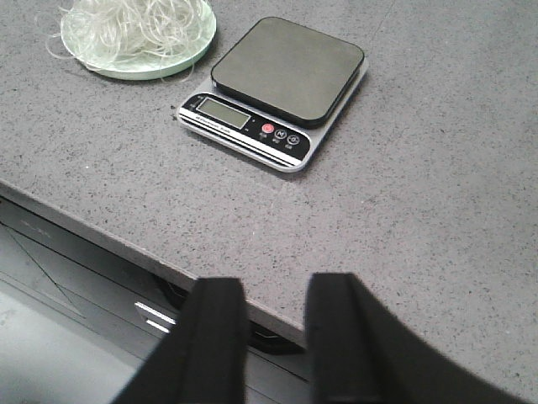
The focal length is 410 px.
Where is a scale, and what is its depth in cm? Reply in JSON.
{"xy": [271, 98], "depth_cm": 42.5}
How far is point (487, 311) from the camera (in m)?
0.343
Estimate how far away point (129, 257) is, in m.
0.371
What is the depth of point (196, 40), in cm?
49.5
